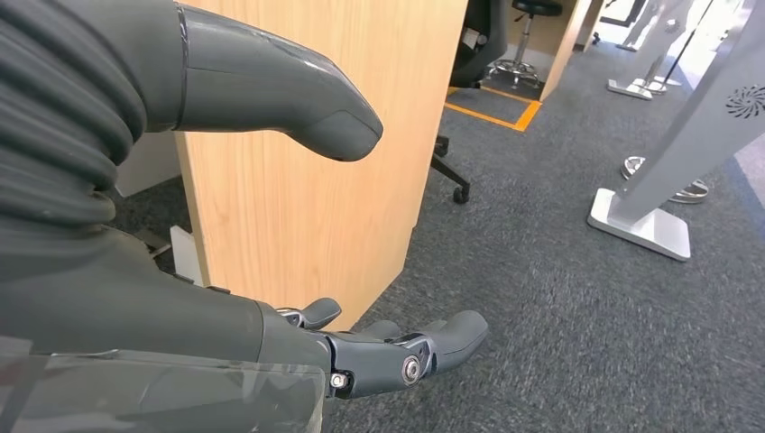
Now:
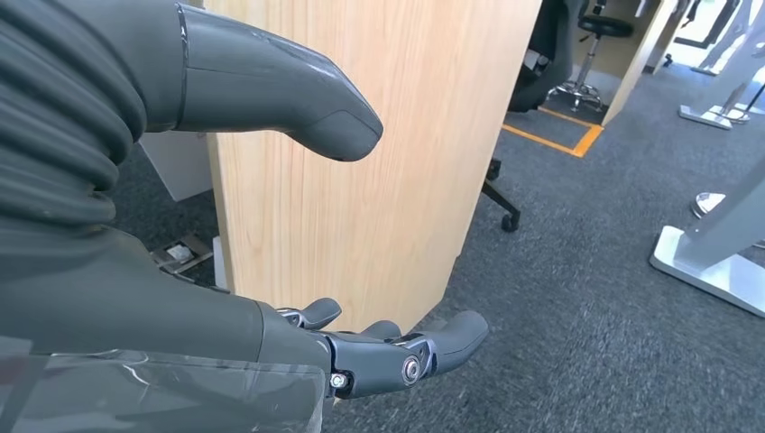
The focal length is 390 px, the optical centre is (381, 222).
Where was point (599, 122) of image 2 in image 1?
[537, 98]
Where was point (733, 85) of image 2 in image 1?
[651, 59]
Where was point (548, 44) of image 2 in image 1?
[483, 21]
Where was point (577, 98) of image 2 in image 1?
[516, 76]
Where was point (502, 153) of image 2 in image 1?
[449, 131]
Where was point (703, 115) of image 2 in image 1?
[627, 87]
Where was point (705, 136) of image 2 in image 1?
[630, 107]
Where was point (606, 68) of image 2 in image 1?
[540, 46]
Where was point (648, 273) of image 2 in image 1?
[586, 232]
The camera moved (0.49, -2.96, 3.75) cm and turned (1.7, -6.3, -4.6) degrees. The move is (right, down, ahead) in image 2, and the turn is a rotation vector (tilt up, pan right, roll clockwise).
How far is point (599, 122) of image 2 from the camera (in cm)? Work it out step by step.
Same point in image 1: (537, 98)
Lens distortion: small
Corrected for the turn = (537, 98) rotated by (-1.7, 6.3, 4.6) degrees = (597, 120)
Shift in x = 597 - 599 = -2 px, too small to triangulate
Depth by eye ~ 249.3 cm
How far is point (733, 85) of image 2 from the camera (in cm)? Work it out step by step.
Same point in image 1: (651, 59)
Lens distortion: small
Corrected for the turn = (651, 59) rotated by (-1.7, 6.3, 4.6) degrees = (729, 84)
Shift in x = 729 - 733 = -4 px, too small to triangulate
Depth by eye ~ 293.7 cm
